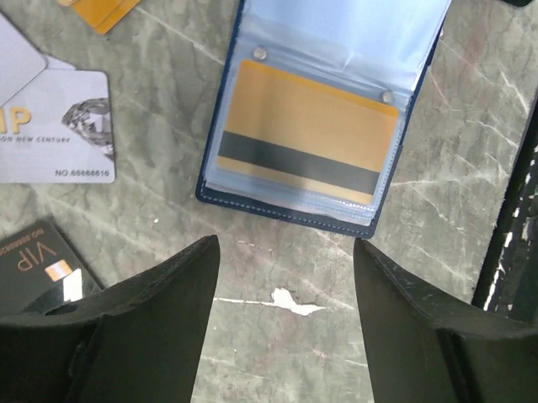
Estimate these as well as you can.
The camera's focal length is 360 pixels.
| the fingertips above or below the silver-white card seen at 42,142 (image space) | Below |
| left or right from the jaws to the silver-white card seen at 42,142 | Left |
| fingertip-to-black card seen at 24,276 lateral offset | Left by 13.7 cm |
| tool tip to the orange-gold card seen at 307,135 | 6.5 cm |
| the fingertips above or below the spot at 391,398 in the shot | Above |
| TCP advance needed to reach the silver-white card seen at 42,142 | 5.2 cm |
